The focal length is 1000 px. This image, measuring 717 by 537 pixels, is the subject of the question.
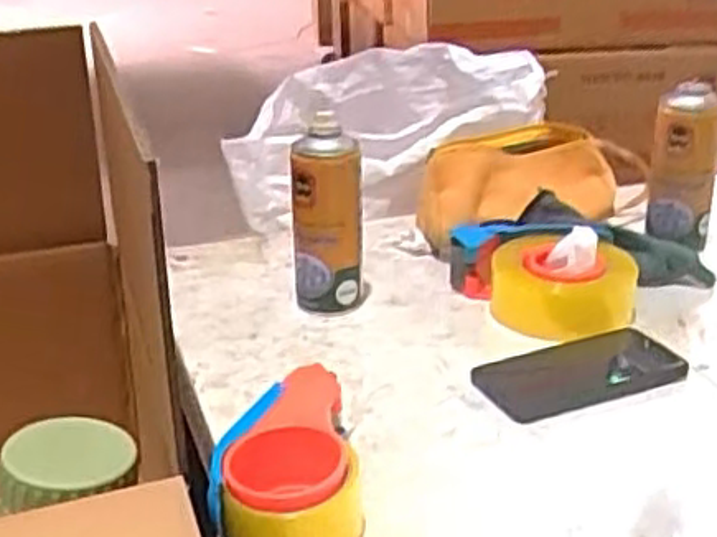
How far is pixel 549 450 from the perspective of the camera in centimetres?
73.1

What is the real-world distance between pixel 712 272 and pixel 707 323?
0.421 feet

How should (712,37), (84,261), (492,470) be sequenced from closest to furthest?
(492,470), (84,261), (712,37)

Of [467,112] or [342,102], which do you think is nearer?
[467,112]

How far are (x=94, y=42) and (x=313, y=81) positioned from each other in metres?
0.398

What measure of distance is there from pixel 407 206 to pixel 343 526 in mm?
615

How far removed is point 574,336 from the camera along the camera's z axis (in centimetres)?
88.0

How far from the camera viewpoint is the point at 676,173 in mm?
1015

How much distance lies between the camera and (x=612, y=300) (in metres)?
0.897

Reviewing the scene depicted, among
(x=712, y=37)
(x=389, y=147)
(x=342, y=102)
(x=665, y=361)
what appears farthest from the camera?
(x=712, y=37)

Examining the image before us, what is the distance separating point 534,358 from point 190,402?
0.292 metres

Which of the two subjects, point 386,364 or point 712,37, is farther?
point 712,37

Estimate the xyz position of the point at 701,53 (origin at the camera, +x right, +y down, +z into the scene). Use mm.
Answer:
(756, -475, 2218)

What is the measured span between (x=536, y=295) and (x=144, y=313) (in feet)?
1.283

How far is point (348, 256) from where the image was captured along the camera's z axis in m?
0.909

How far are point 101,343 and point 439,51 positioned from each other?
583mm

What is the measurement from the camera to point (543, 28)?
2.315 m

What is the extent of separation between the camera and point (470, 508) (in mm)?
668

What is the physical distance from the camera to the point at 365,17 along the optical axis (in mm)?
2733

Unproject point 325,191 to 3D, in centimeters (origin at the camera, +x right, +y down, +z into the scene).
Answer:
(-2.9, -6.8, 89.0)

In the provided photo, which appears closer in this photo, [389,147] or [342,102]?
[389,147]

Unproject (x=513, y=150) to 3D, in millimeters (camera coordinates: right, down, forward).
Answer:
(173, -132, 1119)

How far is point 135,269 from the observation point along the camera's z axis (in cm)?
100.4
